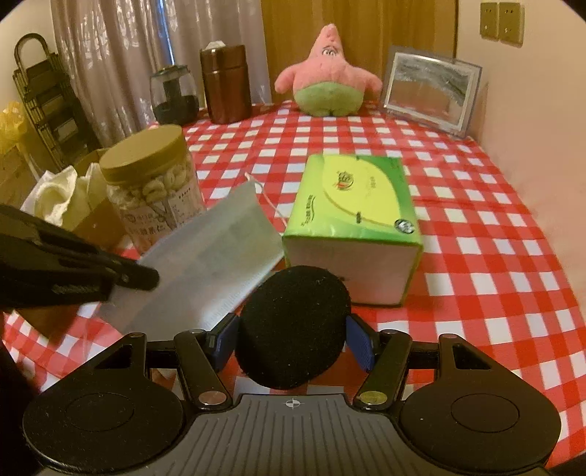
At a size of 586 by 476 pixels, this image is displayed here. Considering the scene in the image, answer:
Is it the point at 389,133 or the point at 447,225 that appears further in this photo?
the point at 389,133

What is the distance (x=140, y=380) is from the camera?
0.062 metres

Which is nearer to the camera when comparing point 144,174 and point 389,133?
point 144,174

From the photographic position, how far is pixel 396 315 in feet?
0.726

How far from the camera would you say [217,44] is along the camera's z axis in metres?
0.941

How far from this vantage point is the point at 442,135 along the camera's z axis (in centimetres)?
48.0

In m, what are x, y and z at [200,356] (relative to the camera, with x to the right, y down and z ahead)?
(-0.030, 0.034, 0.081)

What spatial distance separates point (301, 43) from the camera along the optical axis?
0.548 metres

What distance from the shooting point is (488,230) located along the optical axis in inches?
11.14

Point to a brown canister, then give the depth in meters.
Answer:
(225,82), 0.524 meters

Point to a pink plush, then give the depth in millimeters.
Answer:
(328,77), 483 millimeters

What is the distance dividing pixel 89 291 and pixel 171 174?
0.146 meters

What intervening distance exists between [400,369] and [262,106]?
28.77 inches

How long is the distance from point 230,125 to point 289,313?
0.562 m

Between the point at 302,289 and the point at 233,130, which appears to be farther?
the point at 233,130

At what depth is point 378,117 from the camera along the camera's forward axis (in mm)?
544

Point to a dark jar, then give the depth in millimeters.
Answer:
(174, 95), 569 millimeters

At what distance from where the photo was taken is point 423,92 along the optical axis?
0.469m

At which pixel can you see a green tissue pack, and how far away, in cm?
(355, 205), 19.5 cm

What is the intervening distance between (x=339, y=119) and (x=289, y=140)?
144 mm

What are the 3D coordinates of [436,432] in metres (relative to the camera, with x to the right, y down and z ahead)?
(0.032, 0.040, 0.045)
